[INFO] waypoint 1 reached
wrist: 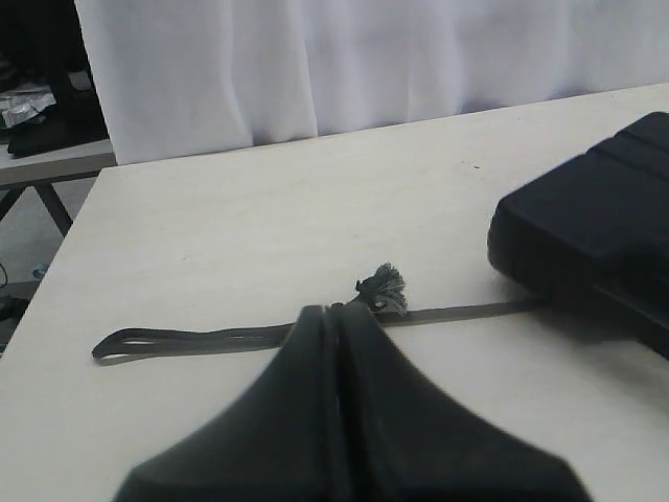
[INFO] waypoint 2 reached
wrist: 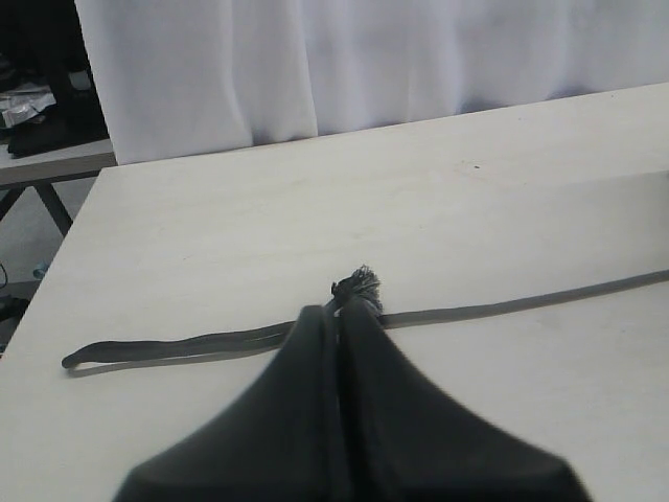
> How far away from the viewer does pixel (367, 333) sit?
Approx. 97 millimetres
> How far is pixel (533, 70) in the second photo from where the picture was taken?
Approx. 653 millimetres
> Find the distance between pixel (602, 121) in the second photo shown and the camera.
Approx. 613 millimetres
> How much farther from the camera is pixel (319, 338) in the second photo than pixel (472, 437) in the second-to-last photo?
34 millimetres
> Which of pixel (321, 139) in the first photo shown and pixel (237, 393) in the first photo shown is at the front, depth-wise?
Pixel (237, 393) in the first photo shown
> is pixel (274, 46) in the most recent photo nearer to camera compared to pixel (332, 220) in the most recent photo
No
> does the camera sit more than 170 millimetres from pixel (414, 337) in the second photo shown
Yes
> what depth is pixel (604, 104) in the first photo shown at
Approx. 653 millimetres
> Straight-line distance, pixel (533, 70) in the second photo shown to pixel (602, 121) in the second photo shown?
Approx. 105 millimetres
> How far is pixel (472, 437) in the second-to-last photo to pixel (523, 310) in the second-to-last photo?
Approx. 336 millimetres
